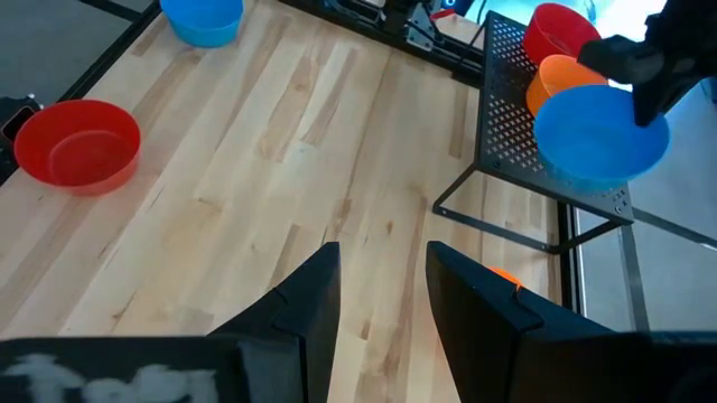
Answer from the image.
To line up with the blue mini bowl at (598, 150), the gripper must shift right.
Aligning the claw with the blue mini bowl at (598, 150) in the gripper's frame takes 9.9 in right and 1.3 in down.
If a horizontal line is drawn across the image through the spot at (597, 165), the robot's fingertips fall below it.
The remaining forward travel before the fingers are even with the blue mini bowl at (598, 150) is 11.5 in.
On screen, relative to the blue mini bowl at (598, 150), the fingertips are lower.
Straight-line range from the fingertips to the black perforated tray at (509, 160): 15.0 in.
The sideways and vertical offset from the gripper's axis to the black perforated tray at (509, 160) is 6.8 in right and 2.2 in down.
